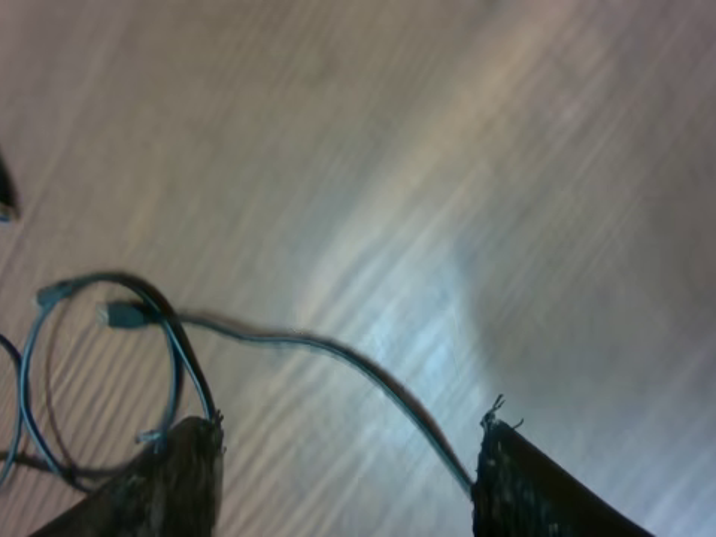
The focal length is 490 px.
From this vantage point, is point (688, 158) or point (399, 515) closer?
point (688, 158)

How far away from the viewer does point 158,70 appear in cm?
29.6

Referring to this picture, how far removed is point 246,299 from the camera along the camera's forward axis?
0.272 meters

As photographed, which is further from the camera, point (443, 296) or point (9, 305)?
point (9, 305)

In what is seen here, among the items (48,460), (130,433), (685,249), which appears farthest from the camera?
(48,460)

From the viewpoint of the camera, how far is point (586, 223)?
0.712ft

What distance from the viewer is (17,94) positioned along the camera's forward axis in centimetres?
33.6

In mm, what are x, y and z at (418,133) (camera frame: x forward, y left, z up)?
(242, -30, 68)

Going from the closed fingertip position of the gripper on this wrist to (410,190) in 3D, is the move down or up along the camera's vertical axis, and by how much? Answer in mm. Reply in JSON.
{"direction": "up", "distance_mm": 74}

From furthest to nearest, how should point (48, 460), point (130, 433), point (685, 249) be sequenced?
point (48, 460) → point (130, 433) → point (685, 249)

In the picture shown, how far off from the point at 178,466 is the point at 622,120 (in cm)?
22.2

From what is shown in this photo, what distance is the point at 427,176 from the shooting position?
24.1 cm

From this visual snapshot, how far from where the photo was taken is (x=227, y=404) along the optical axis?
0.276 metres

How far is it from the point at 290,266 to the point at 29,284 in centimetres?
20.1

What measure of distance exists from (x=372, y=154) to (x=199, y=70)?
123 millimetres

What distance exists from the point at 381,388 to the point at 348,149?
12.5 centimetres

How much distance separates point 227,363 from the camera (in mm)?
276

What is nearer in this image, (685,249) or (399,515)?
(685,249)

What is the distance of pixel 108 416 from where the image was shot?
304 mm

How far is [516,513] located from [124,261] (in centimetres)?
28.5

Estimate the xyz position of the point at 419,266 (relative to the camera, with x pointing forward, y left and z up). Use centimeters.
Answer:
(24.1, -3.1, 0.1)

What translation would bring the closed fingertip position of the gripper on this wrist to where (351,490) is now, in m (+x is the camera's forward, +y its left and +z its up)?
(0.156, 0.002, -0.081)

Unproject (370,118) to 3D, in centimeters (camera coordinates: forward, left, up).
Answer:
(25.1, -0.7, 7.8)

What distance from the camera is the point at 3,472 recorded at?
0.330m

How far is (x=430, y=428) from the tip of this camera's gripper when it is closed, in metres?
0.154

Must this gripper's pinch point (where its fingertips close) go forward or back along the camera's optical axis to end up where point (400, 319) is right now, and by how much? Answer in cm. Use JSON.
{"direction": "forward", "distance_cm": 14.9}

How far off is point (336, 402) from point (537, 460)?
0.618 ft
